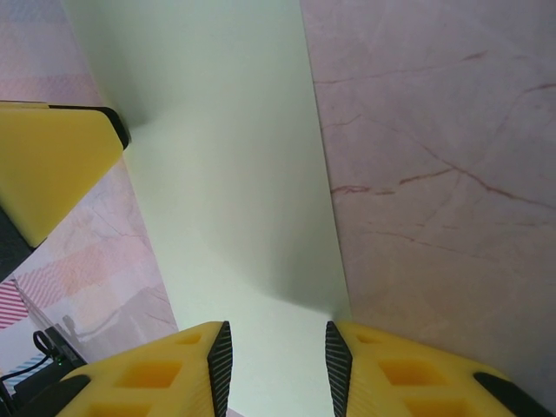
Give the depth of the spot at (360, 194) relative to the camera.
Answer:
7.1 centimetres
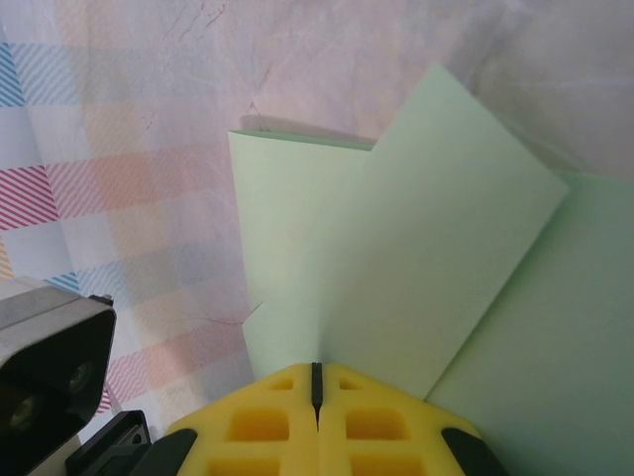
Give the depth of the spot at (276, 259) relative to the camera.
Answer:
9.6 centimetres
